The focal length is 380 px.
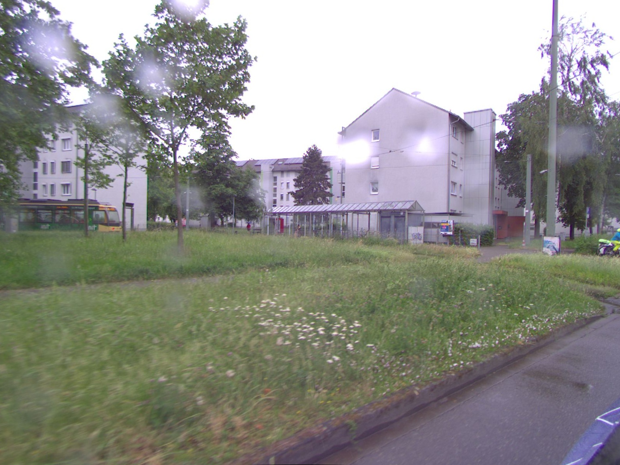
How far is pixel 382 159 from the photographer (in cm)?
3926

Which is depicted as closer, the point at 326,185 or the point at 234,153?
the point at 234,153

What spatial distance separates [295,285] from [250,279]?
0.79 meters

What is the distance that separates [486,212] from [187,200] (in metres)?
31.2

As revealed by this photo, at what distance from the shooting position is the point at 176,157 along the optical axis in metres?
14.3

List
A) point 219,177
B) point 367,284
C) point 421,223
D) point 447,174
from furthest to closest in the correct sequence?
point 219,177 > point 447,174 > point 421,223 > point 367,284

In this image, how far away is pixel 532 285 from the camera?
23.9 feet

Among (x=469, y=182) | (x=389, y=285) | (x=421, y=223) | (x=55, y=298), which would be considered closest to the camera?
(x=55, y=298)

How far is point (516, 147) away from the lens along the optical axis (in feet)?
135

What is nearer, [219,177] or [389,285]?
[389,285]

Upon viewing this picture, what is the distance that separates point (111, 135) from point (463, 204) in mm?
33032

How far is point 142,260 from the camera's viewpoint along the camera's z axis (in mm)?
10358

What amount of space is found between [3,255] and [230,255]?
7036 mm

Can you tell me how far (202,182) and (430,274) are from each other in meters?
41.8

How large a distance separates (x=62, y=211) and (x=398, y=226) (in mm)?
30302

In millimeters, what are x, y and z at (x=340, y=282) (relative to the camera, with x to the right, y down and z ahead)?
(540, 857, 6941)

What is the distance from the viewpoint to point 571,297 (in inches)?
282

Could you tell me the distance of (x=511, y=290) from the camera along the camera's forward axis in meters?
6.47

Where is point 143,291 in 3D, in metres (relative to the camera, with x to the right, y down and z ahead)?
(-2.69, 0.91, 6.15)

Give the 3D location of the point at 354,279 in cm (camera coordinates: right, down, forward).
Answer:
(81, 82, 707)

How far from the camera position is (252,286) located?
6.66 metres

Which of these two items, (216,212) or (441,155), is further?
(216,212)

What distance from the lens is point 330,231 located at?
114 feet
